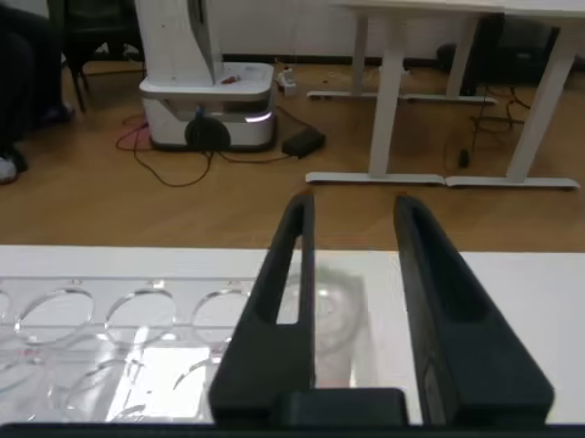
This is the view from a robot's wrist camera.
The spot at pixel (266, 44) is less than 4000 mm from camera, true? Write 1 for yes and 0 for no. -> 1
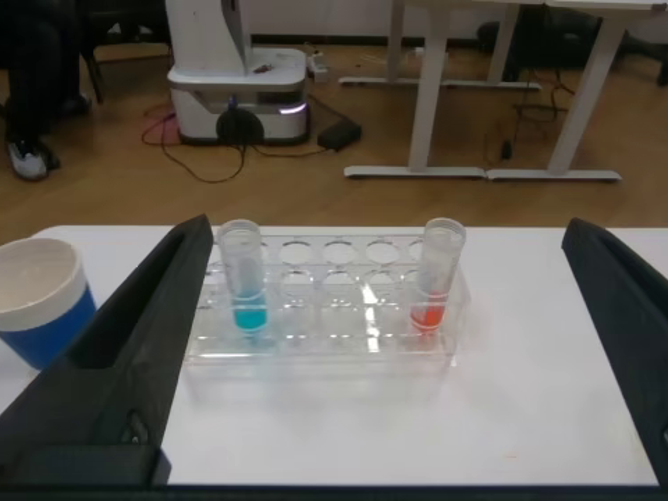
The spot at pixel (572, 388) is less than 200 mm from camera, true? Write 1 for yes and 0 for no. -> 0
